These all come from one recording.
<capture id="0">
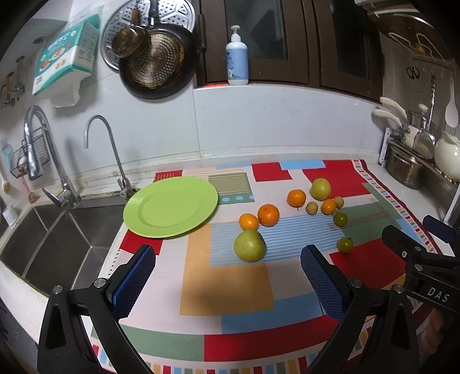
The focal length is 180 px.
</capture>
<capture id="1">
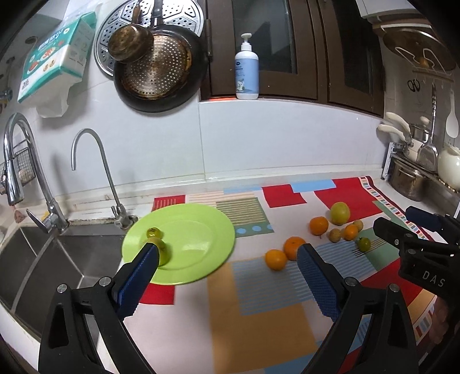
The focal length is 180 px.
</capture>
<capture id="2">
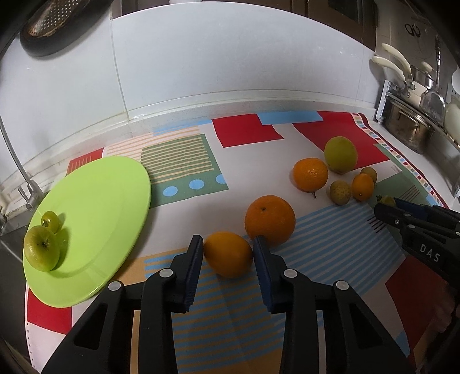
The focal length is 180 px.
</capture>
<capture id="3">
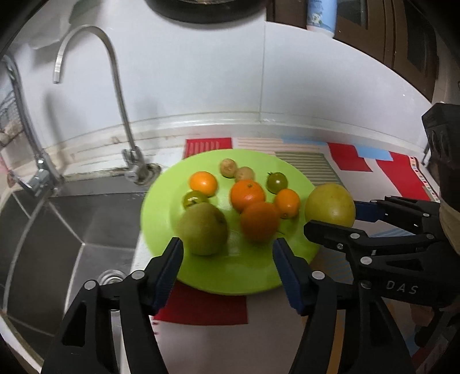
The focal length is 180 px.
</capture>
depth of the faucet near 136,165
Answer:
25.1 centimeters
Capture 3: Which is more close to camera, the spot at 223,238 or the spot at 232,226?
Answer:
The spot at 223,238
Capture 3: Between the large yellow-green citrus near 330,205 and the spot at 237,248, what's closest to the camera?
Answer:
The large yellow-green citrus near 330,205
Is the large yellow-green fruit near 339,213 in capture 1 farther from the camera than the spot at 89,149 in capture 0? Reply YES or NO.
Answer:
NO
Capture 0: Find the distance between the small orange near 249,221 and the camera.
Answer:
30.2 centimeters
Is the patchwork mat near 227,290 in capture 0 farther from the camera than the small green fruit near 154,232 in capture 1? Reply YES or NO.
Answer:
NO
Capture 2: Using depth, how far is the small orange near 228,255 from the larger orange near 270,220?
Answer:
4.0 centimeters
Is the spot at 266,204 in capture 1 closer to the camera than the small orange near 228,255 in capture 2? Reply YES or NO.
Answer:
NO
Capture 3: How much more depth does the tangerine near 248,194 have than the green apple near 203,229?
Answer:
4.5 centimeters
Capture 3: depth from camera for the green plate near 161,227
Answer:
17.7 centimeters
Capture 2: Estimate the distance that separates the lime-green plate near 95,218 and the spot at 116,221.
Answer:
3.8 centimeters
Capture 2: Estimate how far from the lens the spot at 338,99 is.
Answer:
35.0 centimeters
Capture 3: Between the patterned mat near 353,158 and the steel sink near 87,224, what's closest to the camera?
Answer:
The steel sink
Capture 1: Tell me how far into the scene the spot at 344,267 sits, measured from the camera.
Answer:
23.8 centimeters
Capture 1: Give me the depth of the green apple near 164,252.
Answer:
26.1 centimeters
